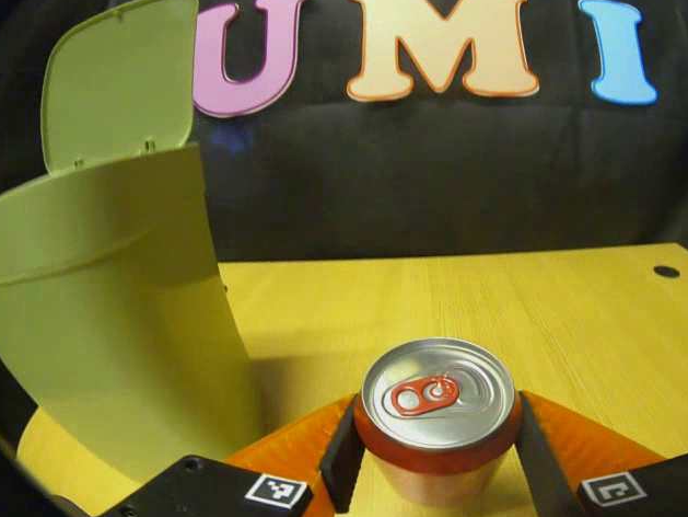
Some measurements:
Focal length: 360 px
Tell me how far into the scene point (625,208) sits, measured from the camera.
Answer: 54.1 centimetres
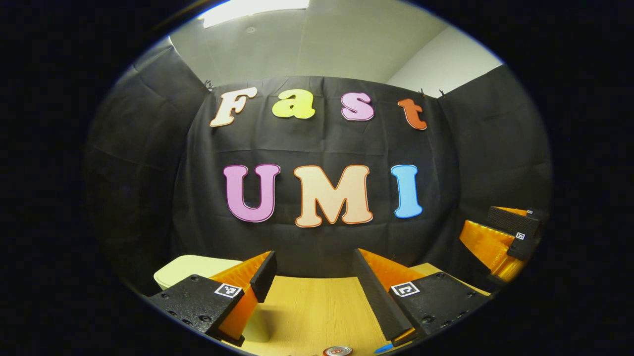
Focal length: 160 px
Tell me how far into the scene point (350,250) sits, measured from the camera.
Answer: 65.5 centimetres
